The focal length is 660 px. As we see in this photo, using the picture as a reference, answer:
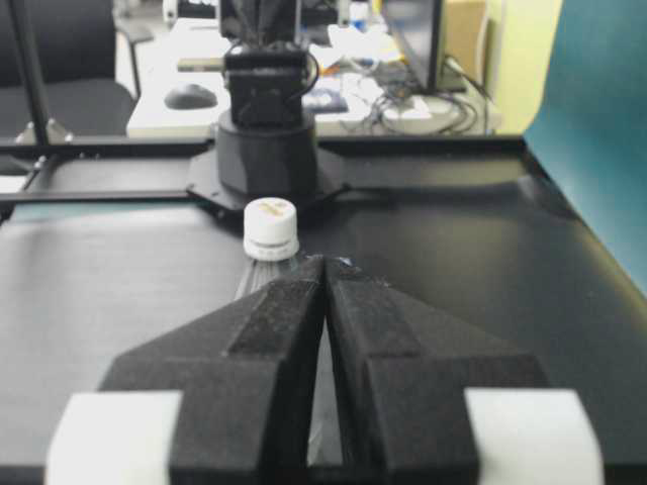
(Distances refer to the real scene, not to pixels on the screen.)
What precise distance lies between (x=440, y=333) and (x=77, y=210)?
2.344ft

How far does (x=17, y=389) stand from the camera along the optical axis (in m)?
0.495

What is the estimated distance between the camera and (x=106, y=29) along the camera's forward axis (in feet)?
5.650

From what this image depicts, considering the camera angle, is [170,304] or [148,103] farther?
[148,103]

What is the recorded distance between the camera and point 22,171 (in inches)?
33.17

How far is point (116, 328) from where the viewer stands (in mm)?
563

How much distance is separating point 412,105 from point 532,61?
3.688ft

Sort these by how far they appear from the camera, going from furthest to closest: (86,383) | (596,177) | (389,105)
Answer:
(389,105) → (596,177) → (86,383)

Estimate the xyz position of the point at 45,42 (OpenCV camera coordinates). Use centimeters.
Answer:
(-69.2, -52.8, 165.9)

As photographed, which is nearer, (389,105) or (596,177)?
(596,177)

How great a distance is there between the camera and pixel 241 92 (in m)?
0.626

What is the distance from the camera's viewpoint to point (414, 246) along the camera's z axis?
0.707m

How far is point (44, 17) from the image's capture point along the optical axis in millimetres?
1625

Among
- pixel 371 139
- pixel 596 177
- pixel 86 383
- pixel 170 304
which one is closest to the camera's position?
pixel 86 383

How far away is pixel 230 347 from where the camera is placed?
0.087 meters

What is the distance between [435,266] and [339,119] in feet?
1.423

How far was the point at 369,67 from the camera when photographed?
1.293 meters

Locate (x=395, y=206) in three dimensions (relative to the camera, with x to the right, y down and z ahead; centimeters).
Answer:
(9.1, -5.4, 78.5)

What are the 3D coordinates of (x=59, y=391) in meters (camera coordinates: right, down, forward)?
(-0.197, 0.106, 0.496)

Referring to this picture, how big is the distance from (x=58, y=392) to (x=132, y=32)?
1.464m

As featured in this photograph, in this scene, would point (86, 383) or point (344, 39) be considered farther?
point (344, 39)

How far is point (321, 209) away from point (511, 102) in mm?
1622

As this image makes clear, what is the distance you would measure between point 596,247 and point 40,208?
0.622 meters
